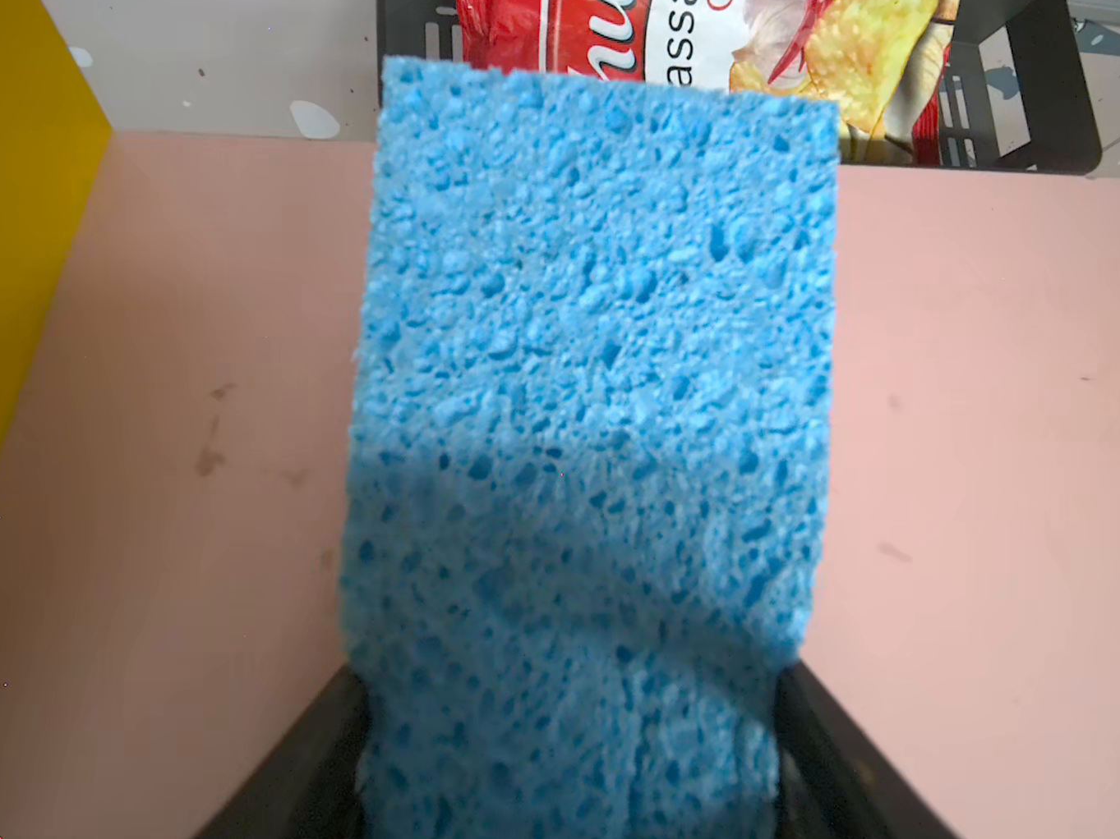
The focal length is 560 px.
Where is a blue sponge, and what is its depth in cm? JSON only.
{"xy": [590, 470], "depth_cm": 7.9}
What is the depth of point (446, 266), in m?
0.079
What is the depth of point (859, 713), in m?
0.113
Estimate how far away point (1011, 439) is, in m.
0.157
